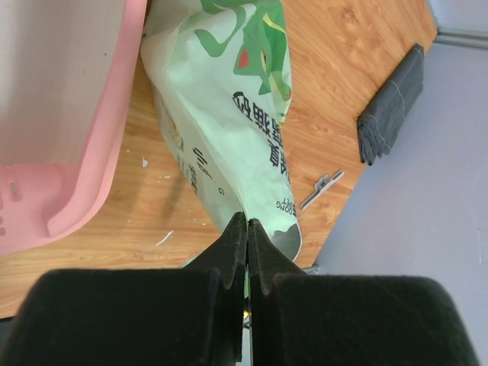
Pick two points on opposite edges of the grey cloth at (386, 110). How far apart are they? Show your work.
Real size ≈ 29.1 cm
Endpoints: (361, 159), (420, 46)
Size in pixels = √((420 - 361)² + (159 - 46)²) = 127 px
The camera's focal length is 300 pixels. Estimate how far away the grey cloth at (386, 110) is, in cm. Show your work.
Depth = focal length × real size / size in pixels = 300 × 29.1 / 127 = 68.7 cm
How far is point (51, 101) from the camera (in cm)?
28.7
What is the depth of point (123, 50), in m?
0.190
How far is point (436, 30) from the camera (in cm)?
72.9
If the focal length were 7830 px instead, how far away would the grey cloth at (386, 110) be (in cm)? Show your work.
Depth = focal length × real size / size in pixels = 7830 × 29.1 / 127 = 1794.1 cm
